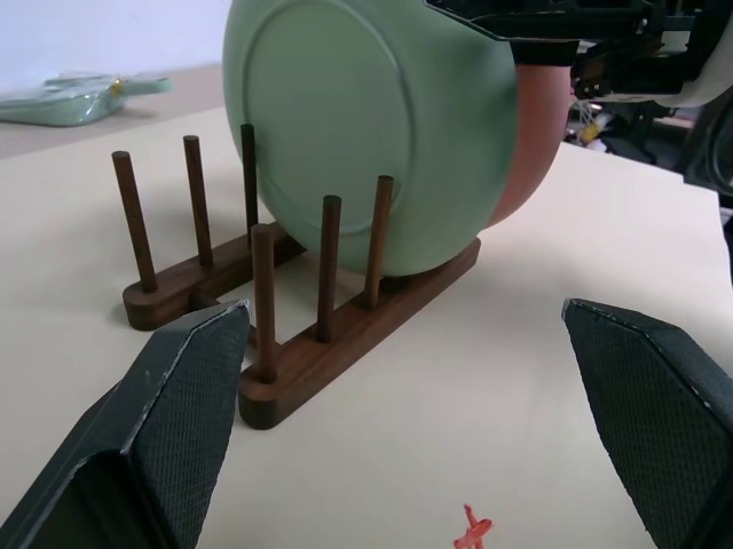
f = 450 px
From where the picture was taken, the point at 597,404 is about 8.8 centimeters away.
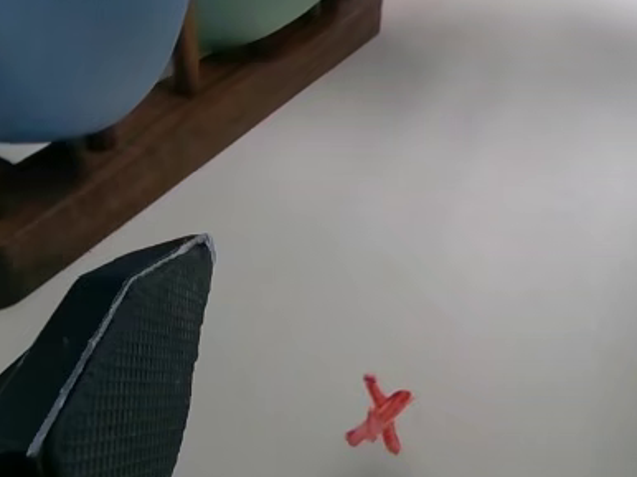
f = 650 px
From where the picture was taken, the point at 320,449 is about 14.0 centimeters away.
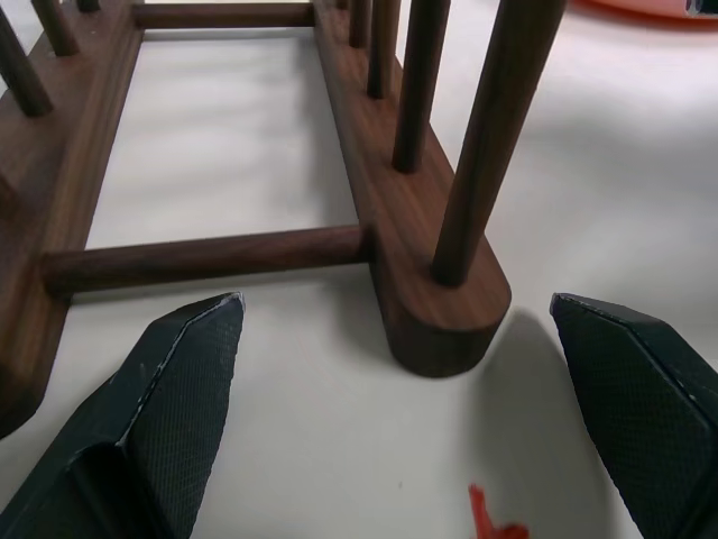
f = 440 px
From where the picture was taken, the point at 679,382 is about 6.2 centimeters away.
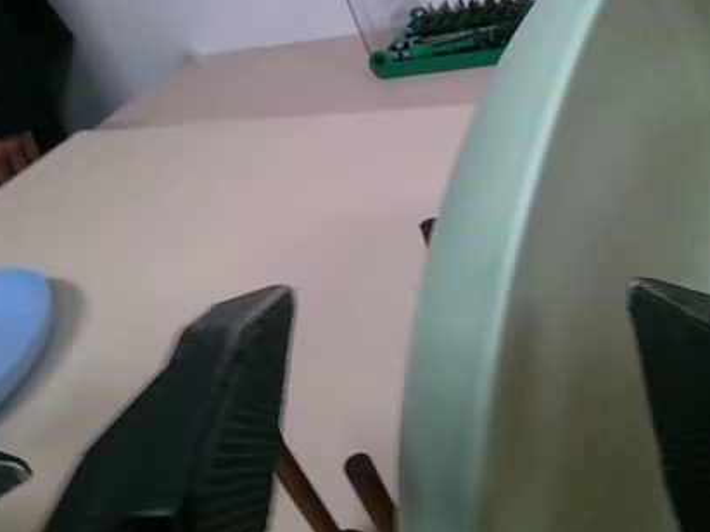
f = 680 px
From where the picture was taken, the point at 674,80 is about 16.1 centimeters away.
